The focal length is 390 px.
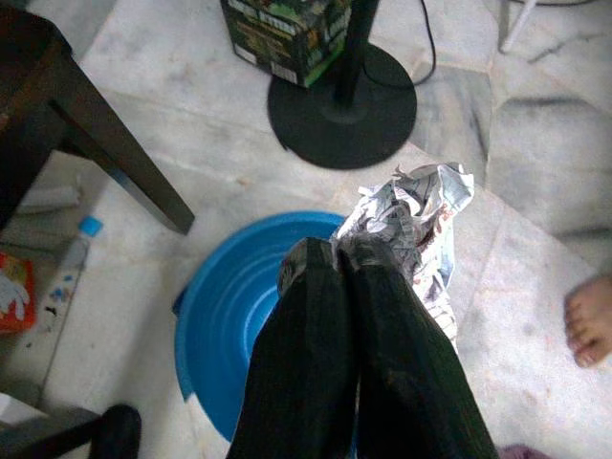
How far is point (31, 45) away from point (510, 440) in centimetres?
75.3

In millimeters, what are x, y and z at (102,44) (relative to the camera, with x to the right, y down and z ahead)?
(-391, -354, 754)

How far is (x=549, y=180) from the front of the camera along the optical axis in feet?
2.367

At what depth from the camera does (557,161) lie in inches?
28.88

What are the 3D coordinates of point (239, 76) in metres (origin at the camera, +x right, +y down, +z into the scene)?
(-0.125, -0.290, 0.748)

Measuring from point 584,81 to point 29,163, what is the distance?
950mm

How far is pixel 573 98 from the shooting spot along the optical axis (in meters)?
0.773

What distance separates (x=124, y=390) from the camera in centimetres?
60.0

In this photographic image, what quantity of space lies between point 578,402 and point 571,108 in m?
0.541

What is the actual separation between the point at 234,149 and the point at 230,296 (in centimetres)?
31.7

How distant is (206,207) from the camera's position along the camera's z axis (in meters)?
0.680

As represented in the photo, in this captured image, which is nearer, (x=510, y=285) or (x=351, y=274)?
(x=351, y=274)

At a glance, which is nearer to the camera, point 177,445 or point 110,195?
point 177,445

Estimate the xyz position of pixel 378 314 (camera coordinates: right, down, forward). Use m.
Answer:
(0.012, 0.015, 0.065)

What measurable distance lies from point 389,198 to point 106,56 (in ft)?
2.688

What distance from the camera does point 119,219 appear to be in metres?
0.666

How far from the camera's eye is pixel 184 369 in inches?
14.61

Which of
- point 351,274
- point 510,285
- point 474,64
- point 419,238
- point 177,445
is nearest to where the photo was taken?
point 351,274

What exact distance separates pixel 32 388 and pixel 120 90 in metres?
0.524

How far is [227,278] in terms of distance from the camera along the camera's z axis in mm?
453

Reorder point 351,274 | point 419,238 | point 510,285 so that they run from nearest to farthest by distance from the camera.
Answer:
point 351,274 → point 419,238 → point 510,285

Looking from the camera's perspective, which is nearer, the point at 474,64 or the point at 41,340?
the point at 41,340

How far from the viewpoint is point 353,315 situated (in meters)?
0.070
